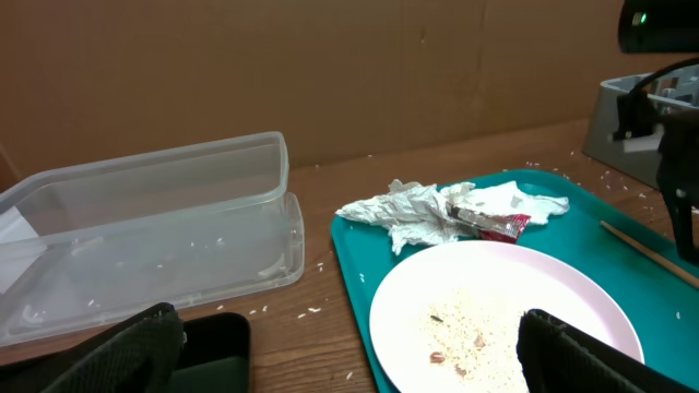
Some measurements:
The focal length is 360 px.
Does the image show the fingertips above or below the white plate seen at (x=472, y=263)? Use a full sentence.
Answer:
The fingertips appear below the white plate seen at (x=472, y=263) in the image.
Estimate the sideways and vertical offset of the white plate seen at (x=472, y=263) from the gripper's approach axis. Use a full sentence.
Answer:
The sideways and vertical offset from the gripper's axis to the white plate seen at (x=472, y=263) is 4.5in to the right and 5.0in down.
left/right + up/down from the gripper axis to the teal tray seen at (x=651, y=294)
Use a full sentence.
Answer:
The alignment correction needed for the teal tray seen at (x=651, y=294) in the end effector's frame is 10.0in to the right and 5.2in down.
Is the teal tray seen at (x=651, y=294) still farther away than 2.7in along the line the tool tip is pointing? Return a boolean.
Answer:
True
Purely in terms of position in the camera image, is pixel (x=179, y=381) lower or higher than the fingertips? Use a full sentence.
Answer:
In the camera image, pixel (x=179, y=381) appears lower than the fingertips.
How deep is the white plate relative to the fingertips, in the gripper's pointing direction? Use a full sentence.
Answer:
Only counting the approach direction, the white plate is forward of the fingertip plane by 7.8in.
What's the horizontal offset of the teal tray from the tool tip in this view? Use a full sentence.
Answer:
Measured sideways from the fingers, the position of the teal tray is 10.0in to the right.
